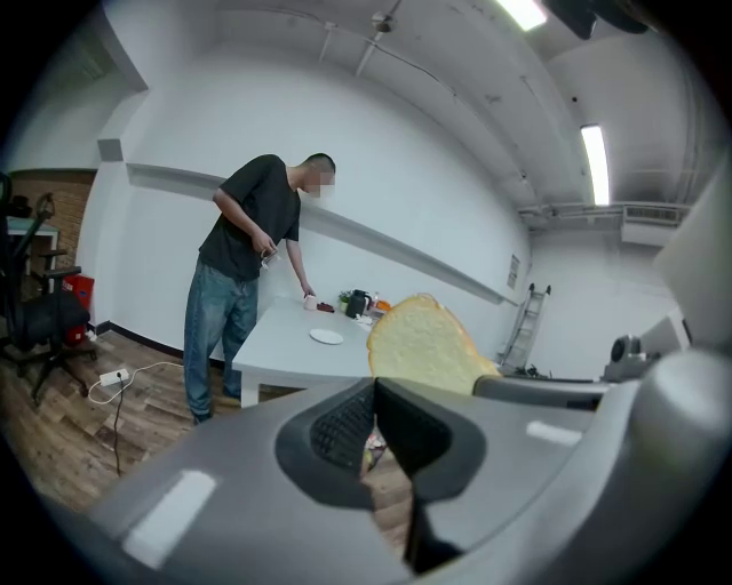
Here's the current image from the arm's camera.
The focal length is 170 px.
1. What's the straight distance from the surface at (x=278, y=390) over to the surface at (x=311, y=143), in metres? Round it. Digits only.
1.9
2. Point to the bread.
(x=423, y=342)
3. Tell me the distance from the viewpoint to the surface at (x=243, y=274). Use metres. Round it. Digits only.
0.8
